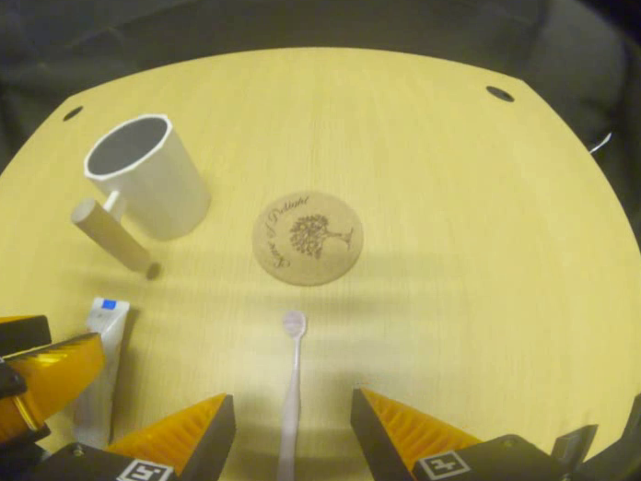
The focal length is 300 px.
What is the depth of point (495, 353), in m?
0.16
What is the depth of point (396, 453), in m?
0.08
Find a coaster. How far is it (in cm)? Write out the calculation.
Location: (308, 232)
Endpoints: (252, 238), (362, 238)
Apparent size = 362 - 252 = 110 px
Actual size ≈ 7.9 cm
Depth = focal length · actual size / apparent size = 300 · 7.9 / 110 = 21.5 cm
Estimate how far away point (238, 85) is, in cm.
33.3
